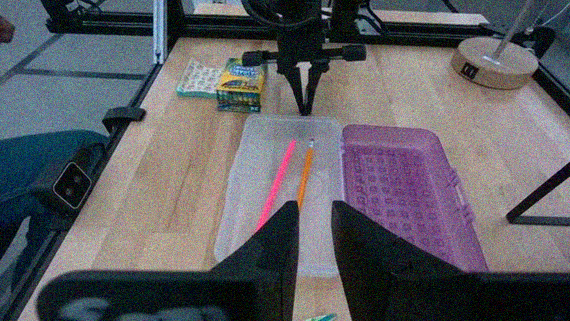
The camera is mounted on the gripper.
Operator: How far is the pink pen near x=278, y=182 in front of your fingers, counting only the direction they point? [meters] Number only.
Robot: 0.245
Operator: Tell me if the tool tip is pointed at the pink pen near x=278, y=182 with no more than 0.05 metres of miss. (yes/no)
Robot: No.
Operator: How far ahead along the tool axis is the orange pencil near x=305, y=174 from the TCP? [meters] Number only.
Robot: 0.255
